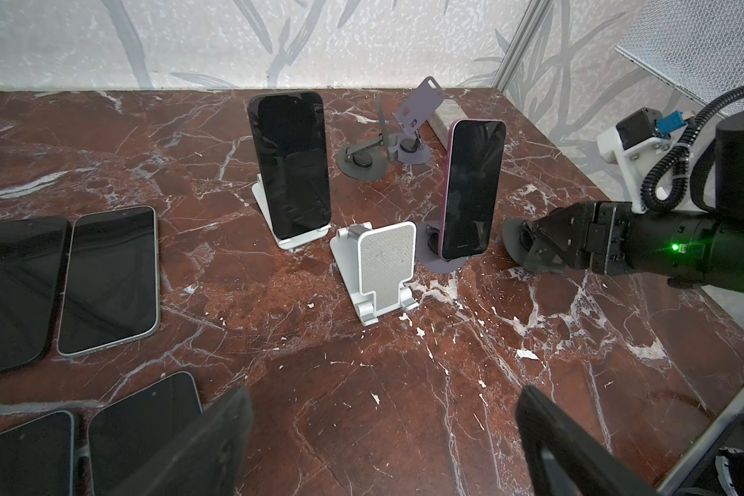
Question: To push the black phone at (285, 117) closer to the dark phone at (476, 136), which way in the camera image should the gripper shove it, left or right?
Answer: Right

Question: As seen from the camera, a string stretched from the gripper to the dark phone at (476, 136) would run in which direction, right or left?
Answer: Right

